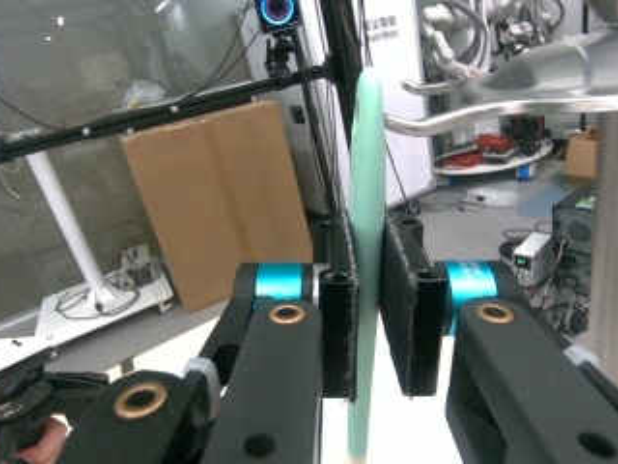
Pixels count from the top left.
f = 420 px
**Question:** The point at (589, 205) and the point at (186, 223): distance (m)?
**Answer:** 1.72

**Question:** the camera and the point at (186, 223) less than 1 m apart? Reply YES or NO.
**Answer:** NO

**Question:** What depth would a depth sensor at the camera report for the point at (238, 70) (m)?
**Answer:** 2.69

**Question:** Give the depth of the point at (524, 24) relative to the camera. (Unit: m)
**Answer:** 2.66

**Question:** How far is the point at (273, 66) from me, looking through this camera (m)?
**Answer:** 1.37

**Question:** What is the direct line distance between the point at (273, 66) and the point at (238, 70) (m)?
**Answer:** 1.45

